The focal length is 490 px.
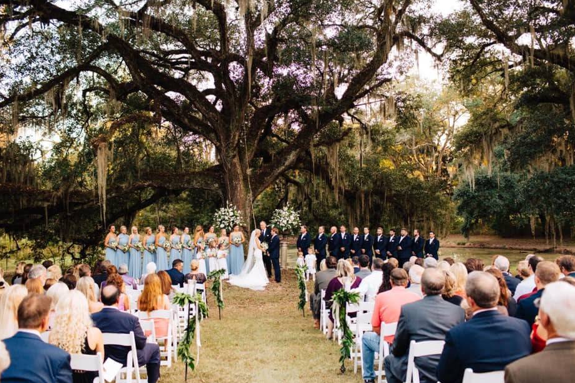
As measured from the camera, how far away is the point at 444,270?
4.90m

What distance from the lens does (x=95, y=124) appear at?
18766 mm

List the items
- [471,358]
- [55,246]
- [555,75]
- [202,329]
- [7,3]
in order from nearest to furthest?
[471,358]
[202,329]
[7,3]
[555,75]
[55,246]

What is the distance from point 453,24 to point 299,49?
524cm

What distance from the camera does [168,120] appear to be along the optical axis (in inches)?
686

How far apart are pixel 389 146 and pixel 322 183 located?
4.32 meters

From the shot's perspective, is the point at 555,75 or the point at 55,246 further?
the point at 55,246

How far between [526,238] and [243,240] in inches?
913

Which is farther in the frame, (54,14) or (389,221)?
(389,221)

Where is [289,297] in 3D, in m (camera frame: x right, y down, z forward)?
(0.06, 2.76, 12.80)

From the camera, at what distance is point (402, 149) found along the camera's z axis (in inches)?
1341

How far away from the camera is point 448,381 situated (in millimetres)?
3262

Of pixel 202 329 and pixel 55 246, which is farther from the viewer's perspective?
pixel 55 246

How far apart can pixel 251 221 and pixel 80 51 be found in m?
8.50

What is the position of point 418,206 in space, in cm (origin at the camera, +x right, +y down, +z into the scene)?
(568, 66, 2126)

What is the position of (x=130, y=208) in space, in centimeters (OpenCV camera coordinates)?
(-639, 68, 2006)

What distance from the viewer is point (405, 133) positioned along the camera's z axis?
3323cm

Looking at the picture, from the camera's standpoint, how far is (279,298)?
1267 centimetres

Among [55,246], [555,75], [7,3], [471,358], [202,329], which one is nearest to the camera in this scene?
[471,358]

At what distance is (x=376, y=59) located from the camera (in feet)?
53.1

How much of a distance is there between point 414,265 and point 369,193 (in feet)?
50.0

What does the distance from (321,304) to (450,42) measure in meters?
11.3

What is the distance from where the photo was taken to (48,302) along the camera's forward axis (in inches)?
132
